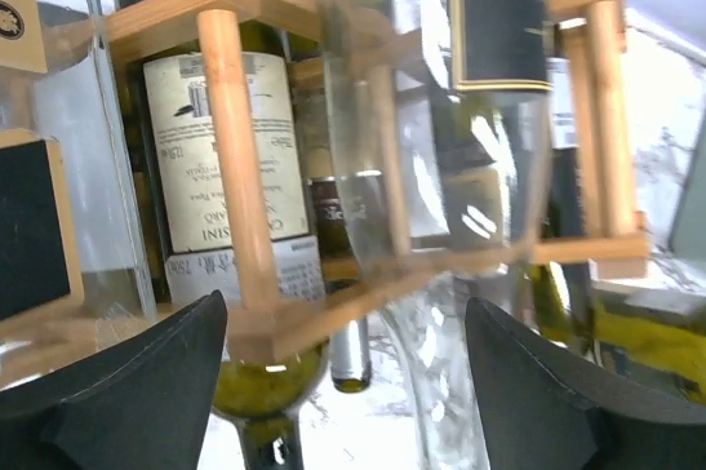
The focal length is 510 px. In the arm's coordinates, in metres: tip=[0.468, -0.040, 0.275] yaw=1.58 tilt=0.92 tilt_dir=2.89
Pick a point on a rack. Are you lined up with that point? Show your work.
Rack: at (238, 147)
Where the gripper would land if lowered straight down: (317, 296)
Offset right in the image ≈ -0.029 m
Offset up in the image ≈ 0.049 m
Image right, in the arm's axes = (cos(yaw), sin(yaw)) = (cos(1.58), sin(1.58)) = (-0.009, 1.000)
Image up, in the arm's axes = (-sin(yaw), cos(yaw)) = (-1.000, -0.009)
Move = offset right · image right + offset up · image up = -0.029 · (-0.009, 1.000) + 0.049 · (-1.000, -0.009) = (-0.049, -0.029) m
Target = tip + move = (0.468, -0.040) + (-0.049, -0.029) = (0.419, -0.069) m
Length of the move = √((-0.049)² + (-0.029)²) = 0.057 m
Lined up (within 0.02 m)? 0.057 ≥ 0.02, so no
